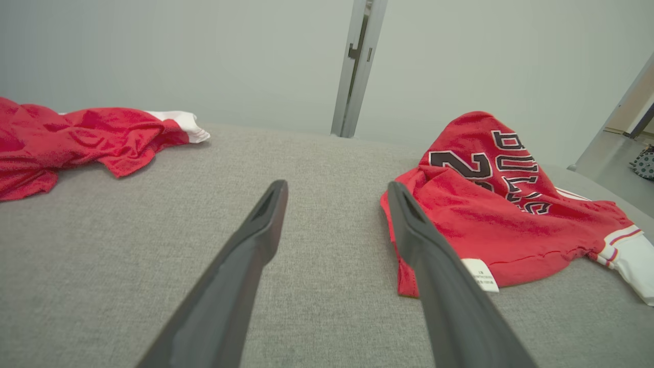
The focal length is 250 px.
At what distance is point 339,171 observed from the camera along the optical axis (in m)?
0.344

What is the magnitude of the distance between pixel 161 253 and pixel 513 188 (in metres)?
0.408

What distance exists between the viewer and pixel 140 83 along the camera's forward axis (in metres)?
0.658

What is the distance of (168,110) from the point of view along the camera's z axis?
0.704 m

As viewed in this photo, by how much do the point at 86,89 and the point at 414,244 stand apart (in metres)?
0.930

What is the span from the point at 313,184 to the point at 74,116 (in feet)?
1.043

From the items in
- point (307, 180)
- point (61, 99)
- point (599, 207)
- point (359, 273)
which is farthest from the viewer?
point (61, 99)

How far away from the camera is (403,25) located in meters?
0.644

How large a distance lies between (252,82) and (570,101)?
1053 mm

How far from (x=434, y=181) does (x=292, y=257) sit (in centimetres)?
19.5

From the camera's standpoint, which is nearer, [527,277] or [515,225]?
[527,277]

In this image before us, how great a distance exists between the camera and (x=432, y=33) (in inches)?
26.05

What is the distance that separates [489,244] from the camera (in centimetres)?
25.8

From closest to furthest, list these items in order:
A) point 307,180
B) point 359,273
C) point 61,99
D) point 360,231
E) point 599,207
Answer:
point 359,273, point 360,231, point 307,180, point 599,207, point 61,99

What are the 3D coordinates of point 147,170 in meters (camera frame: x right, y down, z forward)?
(-0.208, -0.006, 0.283)

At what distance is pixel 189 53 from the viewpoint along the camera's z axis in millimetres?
633

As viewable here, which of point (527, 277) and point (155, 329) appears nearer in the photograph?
point (155, 329)

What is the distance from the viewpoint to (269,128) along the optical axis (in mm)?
766

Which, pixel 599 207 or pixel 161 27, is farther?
pixel 161 27

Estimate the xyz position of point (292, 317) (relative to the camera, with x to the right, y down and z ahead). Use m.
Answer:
(-0.025, 0.102, 0.179)

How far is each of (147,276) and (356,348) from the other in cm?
16.2

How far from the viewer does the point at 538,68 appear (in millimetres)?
742

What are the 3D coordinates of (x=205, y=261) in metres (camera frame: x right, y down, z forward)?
(-0.099, 0.070, 0.201)
